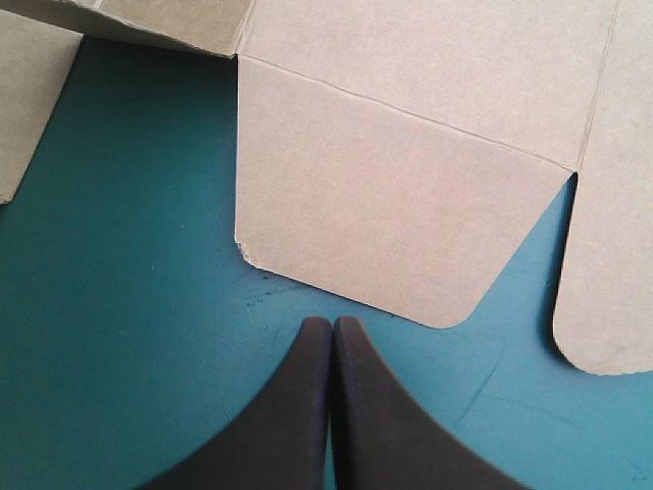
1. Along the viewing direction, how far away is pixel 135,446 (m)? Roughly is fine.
0.24 m.
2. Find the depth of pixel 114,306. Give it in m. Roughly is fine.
0.25 m.
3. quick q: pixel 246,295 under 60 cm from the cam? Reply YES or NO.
YES.
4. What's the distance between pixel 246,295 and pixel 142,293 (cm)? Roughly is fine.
5 cm.
